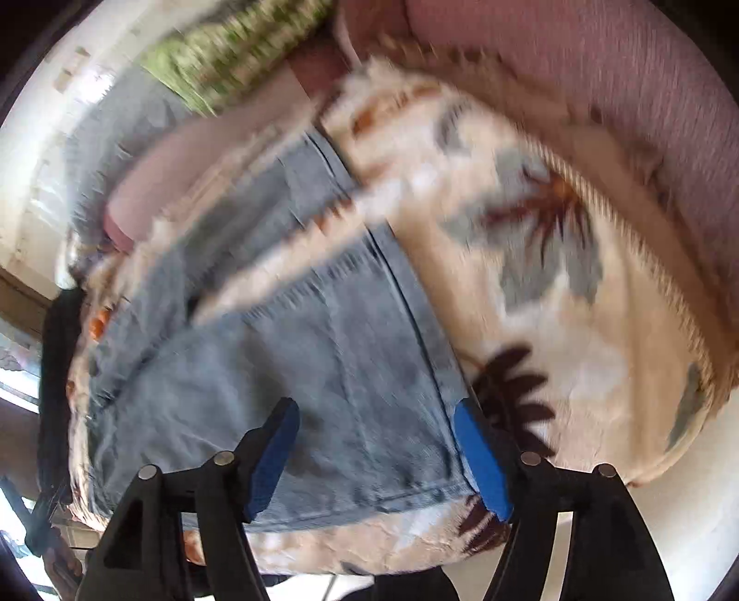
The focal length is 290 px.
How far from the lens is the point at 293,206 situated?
254mm

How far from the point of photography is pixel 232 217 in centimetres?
27.9

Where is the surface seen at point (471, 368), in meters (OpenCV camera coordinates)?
(0.052, 0.022, 0.144)

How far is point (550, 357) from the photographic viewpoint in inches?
5.09

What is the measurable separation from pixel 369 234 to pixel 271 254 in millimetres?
110

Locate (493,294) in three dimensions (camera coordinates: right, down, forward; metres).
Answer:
(0.069, -0.018, 0.153)

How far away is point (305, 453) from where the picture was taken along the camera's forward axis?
0.522ft

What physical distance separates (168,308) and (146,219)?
1.703ft

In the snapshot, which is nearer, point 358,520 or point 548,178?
point 358,520

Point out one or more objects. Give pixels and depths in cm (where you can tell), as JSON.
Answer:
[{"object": "blanket", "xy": [530, 287], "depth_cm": 14.6}, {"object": "sofa cushion", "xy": [577, 69]}, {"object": "green cloth", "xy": [230, 50]}, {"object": "pants", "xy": [300, 370], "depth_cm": 17.7}]

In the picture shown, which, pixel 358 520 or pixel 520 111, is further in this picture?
pixel 520 111

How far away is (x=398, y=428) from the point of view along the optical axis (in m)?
0.145

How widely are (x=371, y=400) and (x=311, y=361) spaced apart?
48mm

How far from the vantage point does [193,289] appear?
0.243 m

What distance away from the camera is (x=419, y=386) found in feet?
0.481

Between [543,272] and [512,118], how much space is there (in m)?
0.198

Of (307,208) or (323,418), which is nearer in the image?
(323,418)

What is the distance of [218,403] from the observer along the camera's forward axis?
190 millimetres
